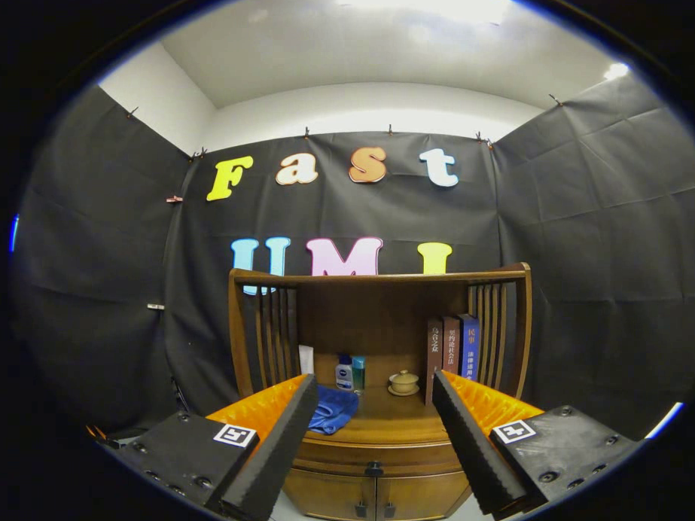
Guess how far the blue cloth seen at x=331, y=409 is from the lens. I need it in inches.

Its depth is about 16.8 inches.

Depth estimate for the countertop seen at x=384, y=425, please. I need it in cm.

42.4 centimetres.

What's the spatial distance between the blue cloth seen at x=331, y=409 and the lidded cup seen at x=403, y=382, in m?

Looks like 0.238 metres.

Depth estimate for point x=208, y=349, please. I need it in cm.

Somewhere near 111.7 centimetres.

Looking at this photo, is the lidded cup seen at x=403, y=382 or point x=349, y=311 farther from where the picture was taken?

It would be point x=349, y=311.

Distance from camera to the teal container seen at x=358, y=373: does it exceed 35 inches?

no

